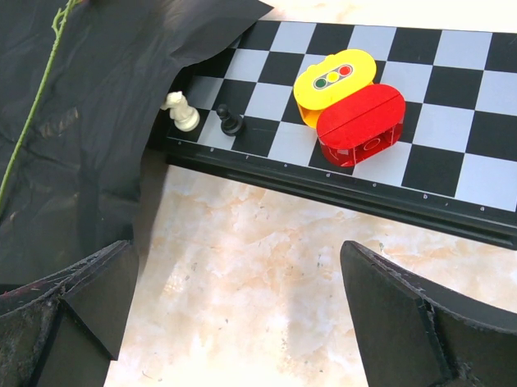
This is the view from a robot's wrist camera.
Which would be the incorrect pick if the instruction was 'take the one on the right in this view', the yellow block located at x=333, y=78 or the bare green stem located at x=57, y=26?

the bare green stem

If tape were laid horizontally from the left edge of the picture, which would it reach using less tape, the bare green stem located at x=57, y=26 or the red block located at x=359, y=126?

the bare green stem

